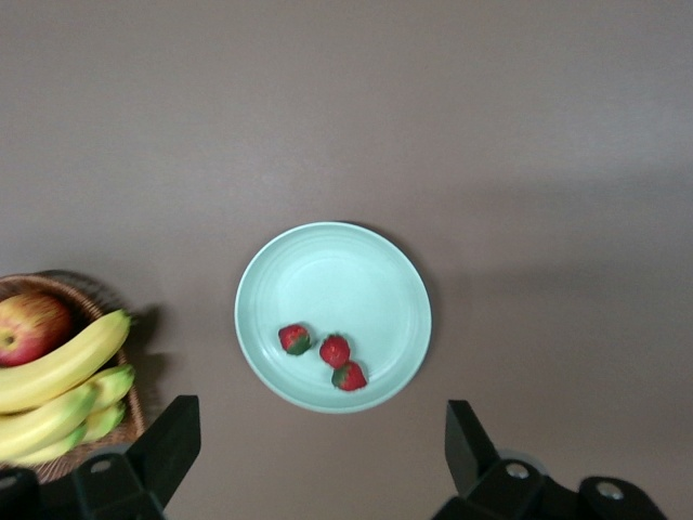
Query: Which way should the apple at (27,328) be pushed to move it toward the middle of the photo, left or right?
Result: right
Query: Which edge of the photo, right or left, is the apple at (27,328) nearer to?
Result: left
